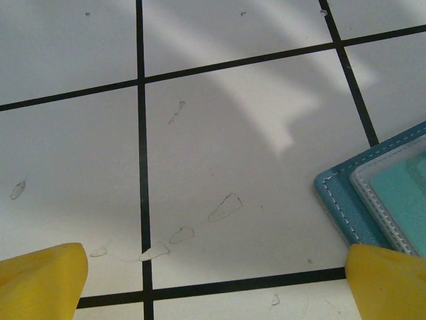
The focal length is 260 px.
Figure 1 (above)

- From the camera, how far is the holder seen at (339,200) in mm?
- 99 millimeters.
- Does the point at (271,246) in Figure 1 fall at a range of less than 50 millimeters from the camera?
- No.
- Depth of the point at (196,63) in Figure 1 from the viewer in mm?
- 135 millimeters.
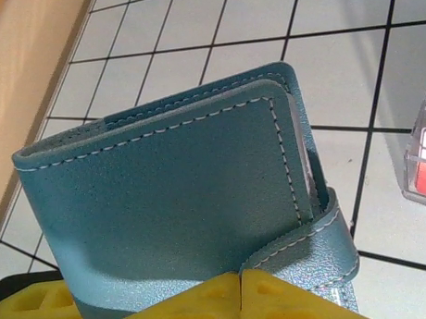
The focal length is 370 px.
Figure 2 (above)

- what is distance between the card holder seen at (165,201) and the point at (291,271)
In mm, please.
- 37 millimeters.
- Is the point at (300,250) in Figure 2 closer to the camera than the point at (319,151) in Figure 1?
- Yes.
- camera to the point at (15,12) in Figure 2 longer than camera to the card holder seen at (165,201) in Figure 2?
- Yes.
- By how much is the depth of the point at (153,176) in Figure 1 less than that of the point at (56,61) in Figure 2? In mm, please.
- 579 millimeters.
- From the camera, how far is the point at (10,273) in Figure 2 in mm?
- 512 millimeters.
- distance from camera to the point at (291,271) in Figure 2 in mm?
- 93 millimeters.
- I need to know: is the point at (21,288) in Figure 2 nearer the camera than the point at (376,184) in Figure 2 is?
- Yes.
